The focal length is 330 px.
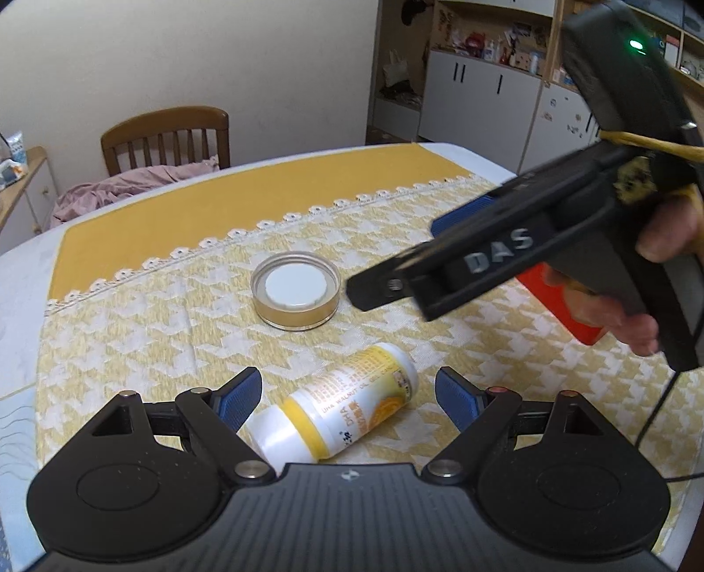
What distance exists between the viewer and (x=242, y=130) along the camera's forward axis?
1.048 m

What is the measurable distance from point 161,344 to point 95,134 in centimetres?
97.8

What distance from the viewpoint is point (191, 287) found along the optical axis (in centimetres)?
29.0

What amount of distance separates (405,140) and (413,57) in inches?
33.57

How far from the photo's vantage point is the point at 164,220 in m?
0.372

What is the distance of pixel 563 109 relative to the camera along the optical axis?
146.5 centimetres

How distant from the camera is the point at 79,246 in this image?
0.326 meters

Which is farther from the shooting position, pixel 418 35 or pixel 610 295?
pixel 418 35

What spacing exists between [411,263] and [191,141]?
1030mm

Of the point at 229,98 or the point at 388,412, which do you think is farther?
the point at 229,98

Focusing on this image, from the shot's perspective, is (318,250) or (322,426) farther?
(318,250)

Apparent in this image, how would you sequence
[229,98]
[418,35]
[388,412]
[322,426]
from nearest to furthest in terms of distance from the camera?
[322,426], [388,412], [229,98], [418,35]

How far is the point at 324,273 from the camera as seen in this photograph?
29.0cm

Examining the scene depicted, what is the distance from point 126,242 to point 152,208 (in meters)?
0.079

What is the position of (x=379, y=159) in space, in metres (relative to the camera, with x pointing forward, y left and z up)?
(0.545, -0.054, 0.233)

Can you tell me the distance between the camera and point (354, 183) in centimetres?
46.4

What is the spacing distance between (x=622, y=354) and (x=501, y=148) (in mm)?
2160

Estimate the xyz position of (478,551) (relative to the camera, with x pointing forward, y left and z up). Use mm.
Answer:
(37, -20, -40)

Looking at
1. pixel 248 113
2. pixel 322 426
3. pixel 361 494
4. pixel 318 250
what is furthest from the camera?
pixel 248 113

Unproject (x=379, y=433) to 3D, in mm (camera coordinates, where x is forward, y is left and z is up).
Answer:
(207, -21, -94)

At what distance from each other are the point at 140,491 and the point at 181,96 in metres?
1.163

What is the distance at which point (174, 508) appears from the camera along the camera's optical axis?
4.4 cm

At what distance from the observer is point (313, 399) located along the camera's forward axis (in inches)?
6.91
